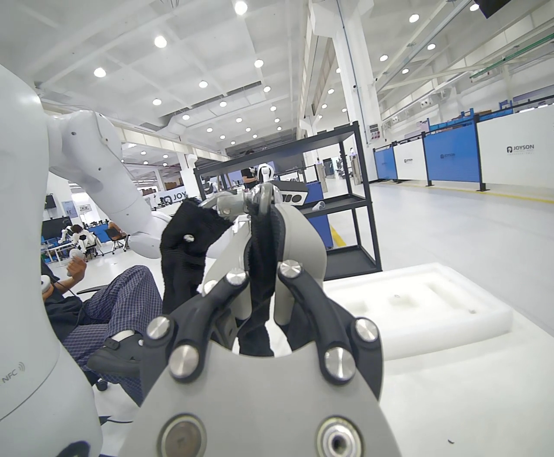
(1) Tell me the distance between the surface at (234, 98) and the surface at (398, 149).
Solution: 4.3 m
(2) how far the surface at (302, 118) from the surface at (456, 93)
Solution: 3.6 m
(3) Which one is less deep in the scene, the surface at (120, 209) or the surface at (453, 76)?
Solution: the surface at (120, 209)
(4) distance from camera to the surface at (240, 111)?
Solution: 6.1 m
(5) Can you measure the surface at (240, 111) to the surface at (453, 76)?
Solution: 5.4 m
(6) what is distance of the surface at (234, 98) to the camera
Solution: 5.5 m
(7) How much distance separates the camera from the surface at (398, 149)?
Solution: 4.5 m
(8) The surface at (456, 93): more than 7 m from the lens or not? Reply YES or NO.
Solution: NO
